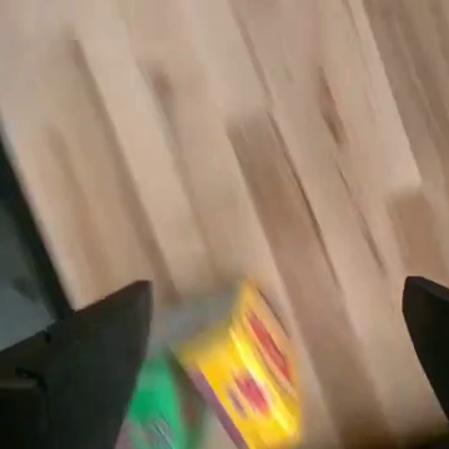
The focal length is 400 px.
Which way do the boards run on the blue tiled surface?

The surface isn't blue tile; it's light brown wood-look boards, running diagonally from upper left to lower right.

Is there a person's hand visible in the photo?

No, there is no person's hand in view.

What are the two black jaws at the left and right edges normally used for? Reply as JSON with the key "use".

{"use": "gripping and holding objects"}

how far should the hand go to the side and up or down to be in front of the spot near [247, 367]
Answer in centimetres. Round it.

The end effector points straight at the spot near [247, 367] after shifting 1 cm to the left and 10 cm down.

